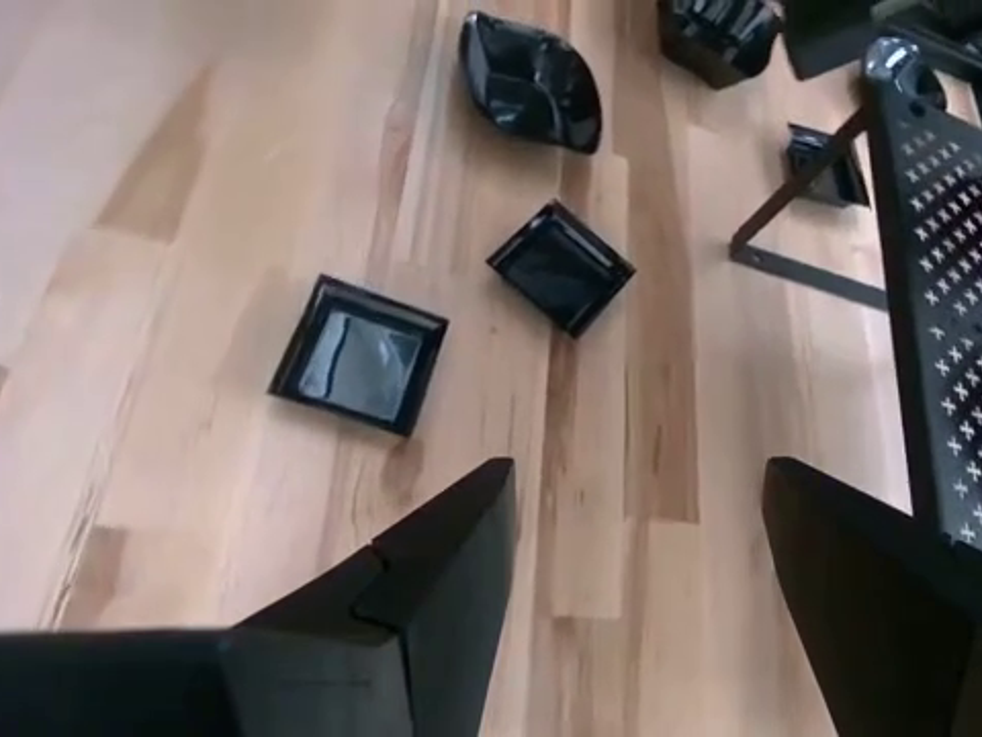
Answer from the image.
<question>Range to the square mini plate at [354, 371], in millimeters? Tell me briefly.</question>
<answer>I'd say 297mm.</answer>
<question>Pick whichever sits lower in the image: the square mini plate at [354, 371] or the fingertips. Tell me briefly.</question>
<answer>The fingertips are lower in the image.</answer>
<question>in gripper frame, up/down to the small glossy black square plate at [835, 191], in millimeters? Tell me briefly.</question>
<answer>Move 8mm up.</answer>
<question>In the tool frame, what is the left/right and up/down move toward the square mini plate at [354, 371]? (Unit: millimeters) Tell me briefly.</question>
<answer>Move 115mm to the left and 50mm down.</answer>
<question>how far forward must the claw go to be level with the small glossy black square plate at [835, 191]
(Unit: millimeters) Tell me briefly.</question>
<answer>Roughly 395mm ahead of the tips.</answer>
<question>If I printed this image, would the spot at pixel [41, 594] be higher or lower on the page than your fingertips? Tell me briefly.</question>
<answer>In the image, the spot at pixel [41, 594] appears lower than the fingertips.</answer>
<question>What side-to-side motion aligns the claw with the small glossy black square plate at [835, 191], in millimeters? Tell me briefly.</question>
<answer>Probably 167mm to the right.</answer>
